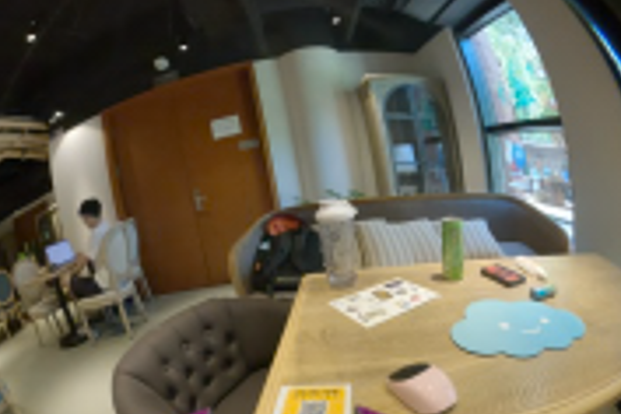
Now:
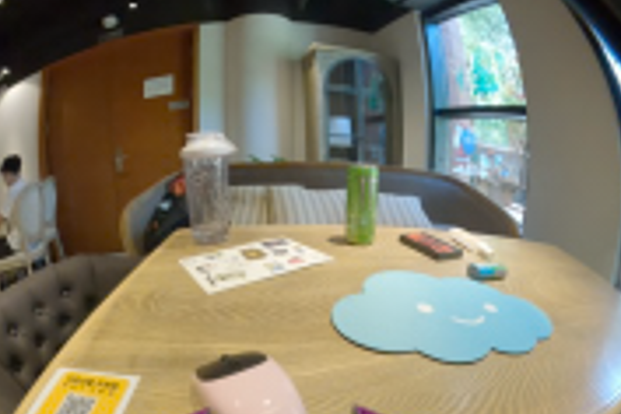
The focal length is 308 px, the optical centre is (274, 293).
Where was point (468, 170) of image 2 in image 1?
[522, 183]
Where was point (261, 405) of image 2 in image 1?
[438, 384]
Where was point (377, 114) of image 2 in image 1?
[433, 135]
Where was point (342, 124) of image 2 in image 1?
[405, 152]
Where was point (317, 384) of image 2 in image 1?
[454, 375]
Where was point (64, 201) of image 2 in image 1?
[146, 241]
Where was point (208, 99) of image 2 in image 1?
[277, 137]
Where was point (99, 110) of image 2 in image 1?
[171, 153]
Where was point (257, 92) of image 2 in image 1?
[322, 127]
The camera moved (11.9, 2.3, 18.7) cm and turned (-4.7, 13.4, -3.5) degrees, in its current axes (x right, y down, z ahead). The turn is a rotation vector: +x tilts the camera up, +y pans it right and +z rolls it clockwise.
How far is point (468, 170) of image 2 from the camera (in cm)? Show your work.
In image 1: (522, 183)
Lens distortion: too large to triangulate
Depth by eye ≈ 187.9 cm
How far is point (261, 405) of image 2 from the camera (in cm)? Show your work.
In image 1: (438, 384)
Lens distortion: too large to triangulate
Depth by eye ≈ 17.9 cm
